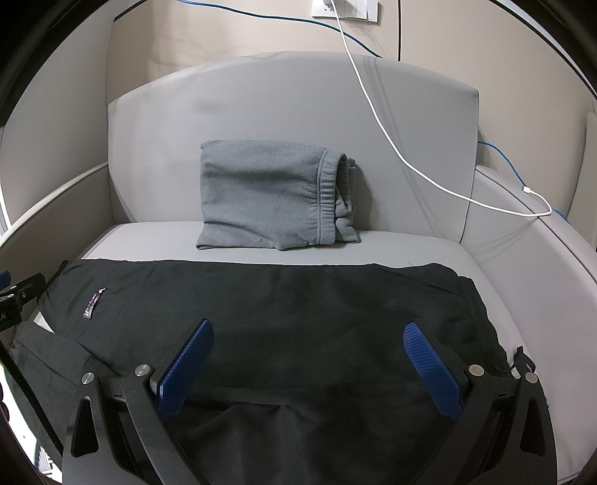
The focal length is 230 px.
Need depth of the sofa seat seen at (x=410, y=247) from the camera. -> The sofa seat seen at (x=410, y=247) sits about 482mm away.
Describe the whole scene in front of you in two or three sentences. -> I'm looking at a pale upholstered seat with a curved backrest, with a folded grey garment resting against the back and a large piece of black fabric spread across the front. A white cable hangs down from the wall above and drapes over the right side, and a blue cable runs behind the seat. My two gripper fingers with blue pads are visible in the lower part of the view.
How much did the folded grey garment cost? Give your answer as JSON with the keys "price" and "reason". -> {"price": null, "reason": "I can't tell what the garment cost from the photo."}
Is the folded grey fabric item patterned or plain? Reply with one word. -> Plain
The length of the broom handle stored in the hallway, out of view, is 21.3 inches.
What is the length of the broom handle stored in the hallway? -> The broom handle stored in the hallway is 21.3 inches long.
